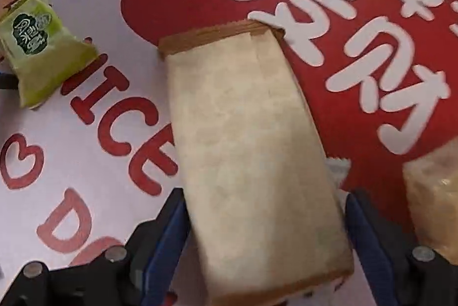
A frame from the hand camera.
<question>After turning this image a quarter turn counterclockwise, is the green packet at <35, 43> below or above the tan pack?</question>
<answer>below</answer>
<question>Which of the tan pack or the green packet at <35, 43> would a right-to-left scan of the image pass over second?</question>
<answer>the green packet</answer>
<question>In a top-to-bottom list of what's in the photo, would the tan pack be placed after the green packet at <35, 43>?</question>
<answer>yes</answer>
